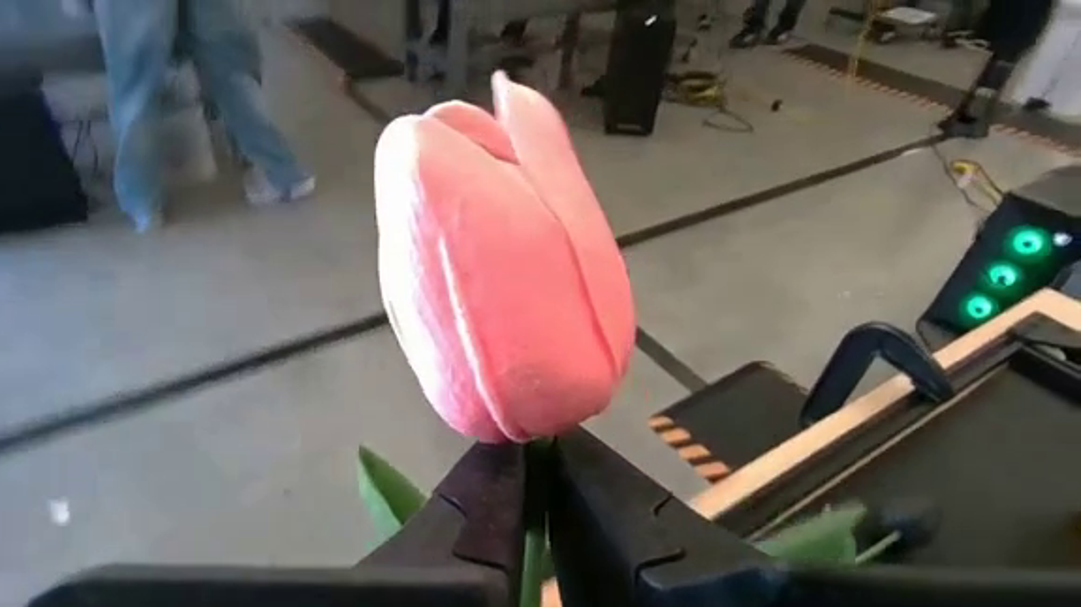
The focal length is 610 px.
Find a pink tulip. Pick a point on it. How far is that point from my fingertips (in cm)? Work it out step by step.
Where the fingertips would meet: at (539, 450), depth ≈ 11.0 cm
Pink tulip: at (502, 265), depth ≈ 8.5 cm
Forward = object depth - fingertip depth = 8.5 - 11.0 = -2.5 cm
Right of the fingertips ≈ -0.7 cm
Down from the fingertips ≈ -3.0 cm
Straight-line distance = √(forward² + right² + down²) = √((-2.5)² + (-0.7)² + (-3.0)²) = 4.0 cm
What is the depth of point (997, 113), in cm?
331.8
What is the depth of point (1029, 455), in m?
0.501
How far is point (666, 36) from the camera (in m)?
2.910
